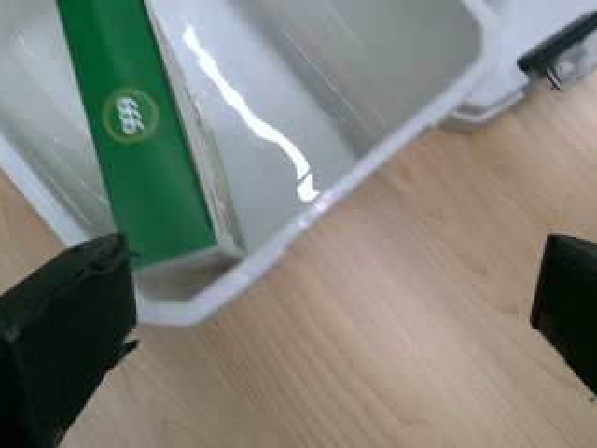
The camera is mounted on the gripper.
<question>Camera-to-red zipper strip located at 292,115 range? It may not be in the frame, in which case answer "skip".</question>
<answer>skip</answer>
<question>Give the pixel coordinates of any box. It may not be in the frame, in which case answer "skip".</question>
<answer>150,140</answer>
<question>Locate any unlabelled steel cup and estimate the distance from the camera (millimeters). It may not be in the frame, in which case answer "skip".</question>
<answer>skip</answer>
